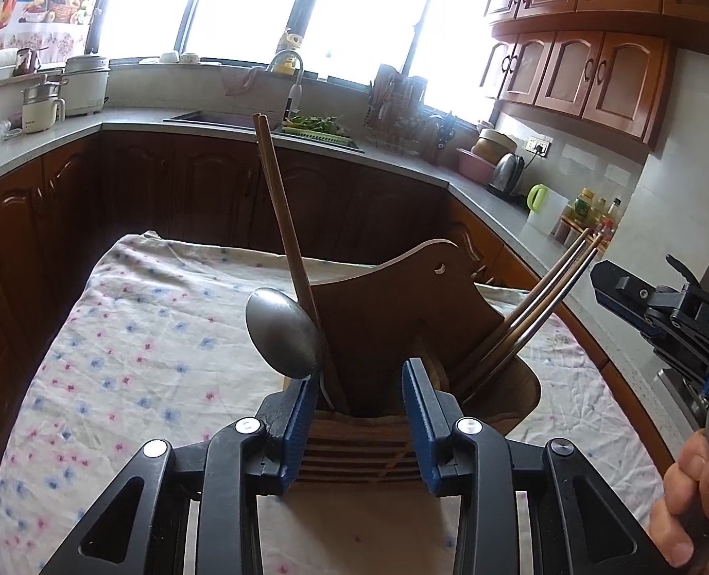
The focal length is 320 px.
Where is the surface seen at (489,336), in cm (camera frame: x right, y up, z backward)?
(9.3, -3.4, -20.3)

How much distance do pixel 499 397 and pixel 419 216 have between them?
1.134m

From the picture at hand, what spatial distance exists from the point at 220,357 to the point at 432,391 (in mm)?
244

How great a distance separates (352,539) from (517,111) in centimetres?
197.4

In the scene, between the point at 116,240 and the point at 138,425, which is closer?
the point at 138,425

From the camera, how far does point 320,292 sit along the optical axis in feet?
0.567

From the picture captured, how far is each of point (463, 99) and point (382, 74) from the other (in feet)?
2.089

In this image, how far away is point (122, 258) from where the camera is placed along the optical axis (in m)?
0.341

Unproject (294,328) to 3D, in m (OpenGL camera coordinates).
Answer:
(-0.020, -0.014, -0.107)

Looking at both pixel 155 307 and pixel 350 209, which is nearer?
pixel 155 307

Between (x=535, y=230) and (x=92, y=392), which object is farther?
(x=535, y=230)

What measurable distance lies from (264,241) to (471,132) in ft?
4.047

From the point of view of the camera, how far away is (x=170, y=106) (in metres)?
1.264

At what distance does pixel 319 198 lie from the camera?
1.164 meters

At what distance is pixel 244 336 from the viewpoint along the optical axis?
0.315 m

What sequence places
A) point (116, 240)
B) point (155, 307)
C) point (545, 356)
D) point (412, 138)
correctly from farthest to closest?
point (412, 138) > point (116, 240) > point (545, 356) > point (155, 307)

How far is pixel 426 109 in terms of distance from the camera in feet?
4.560

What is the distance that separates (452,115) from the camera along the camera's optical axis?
1.336 m

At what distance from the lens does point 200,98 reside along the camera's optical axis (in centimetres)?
127.7

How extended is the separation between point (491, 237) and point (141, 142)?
1271 mm

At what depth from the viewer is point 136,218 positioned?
1068mm

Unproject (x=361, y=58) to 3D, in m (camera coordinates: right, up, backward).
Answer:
(0.035, 1.277, -1.442)

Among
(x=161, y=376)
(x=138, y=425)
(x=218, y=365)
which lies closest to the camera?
(x=138, y=425)
